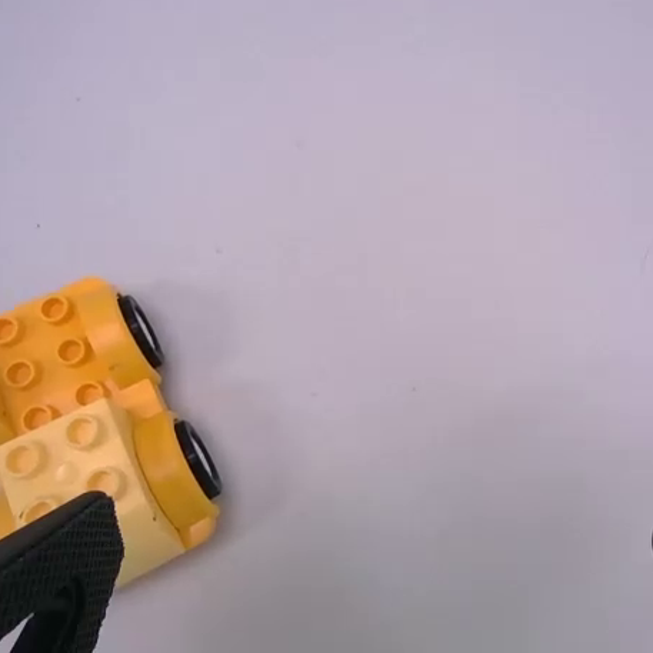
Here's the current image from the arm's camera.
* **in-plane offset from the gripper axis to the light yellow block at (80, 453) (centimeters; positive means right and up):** [-8.2, -2.6]
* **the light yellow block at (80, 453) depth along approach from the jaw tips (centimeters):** 4.9
